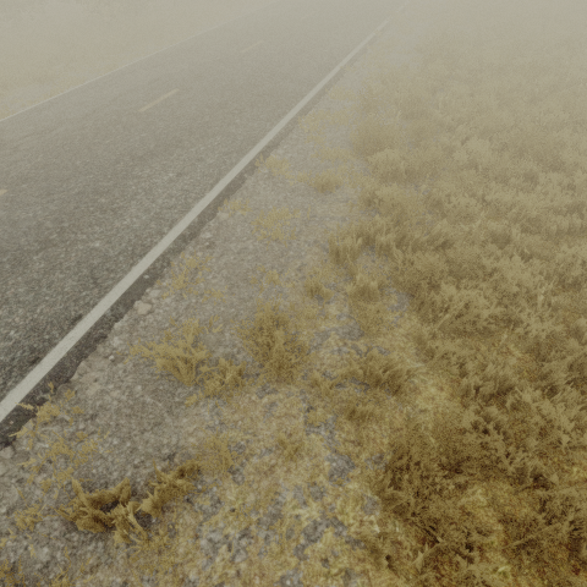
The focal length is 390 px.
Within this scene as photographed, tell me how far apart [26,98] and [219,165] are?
8.68 meters

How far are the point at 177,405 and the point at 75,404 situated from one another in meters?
1.11

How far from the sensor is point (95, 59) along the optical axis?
14.9m

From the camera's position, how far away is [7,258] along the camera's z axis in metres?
5.53

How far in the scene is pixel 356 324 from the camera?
4820 mm

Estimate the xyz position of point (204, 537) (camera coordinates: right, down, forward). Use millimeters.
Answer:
(-734, 2011, 3121)

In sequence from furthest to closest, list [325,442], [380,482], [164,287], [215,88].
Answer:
[215,88]
[164,287]
[325,442]
[380,482]

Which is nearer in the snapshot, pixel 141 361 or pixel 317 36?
pixel 141 361

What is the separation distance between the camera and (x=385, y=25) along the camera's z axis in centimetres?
1679

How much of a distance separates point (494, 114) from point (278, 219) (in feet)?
18.1

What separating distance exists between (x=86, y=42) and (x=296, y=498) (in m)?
19.6

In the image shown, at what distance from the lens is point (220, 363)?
4.21 meters

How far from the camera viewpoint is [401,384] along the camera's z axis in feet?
13.1

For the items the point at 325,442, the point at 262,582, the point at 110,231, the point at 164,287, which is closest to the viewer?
the point at 262,582

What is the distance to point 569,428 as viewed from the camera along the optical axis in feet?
10.6

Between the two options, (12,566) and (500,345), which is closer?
(12,566)

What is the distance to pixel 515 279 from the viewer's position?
490 centimetres

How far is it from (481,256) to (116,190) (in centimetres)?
603

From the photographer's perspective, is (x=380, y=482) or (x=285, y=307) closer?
(x=380, y=482)

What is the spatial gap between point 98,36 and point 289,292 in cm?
1795

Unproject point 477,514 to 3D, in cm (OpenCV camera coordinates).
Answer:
(160, 193, 341)

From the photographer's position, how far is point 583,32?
14.3 m

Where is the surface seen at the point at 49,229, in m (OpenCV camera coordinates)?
(-3.86, -1.00, 6.07)
